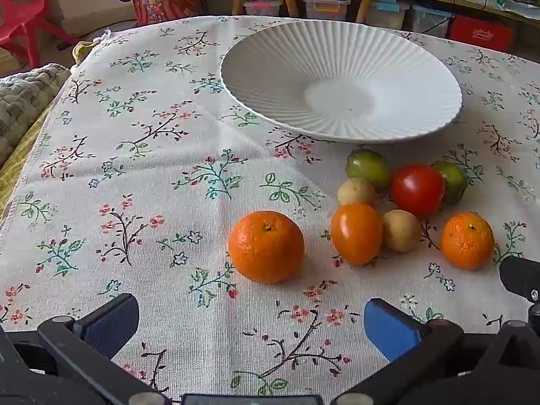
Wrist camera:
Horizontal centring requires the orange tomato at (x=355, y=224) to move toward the left.
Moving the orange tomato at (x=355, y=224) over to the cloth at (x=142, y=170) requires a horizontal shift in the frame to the left.
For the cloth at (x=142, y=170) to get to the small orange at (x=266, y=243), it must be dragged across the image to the right.
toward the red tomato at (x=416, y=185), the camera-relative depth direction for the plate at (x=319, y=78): closer
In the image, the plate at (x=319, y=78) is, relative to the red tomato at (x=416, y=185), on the left.
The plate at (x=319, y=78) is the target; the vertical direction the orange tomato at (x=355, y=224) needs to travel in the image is up.
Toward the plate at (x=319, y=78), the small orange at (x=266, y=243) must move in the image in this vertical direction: up.
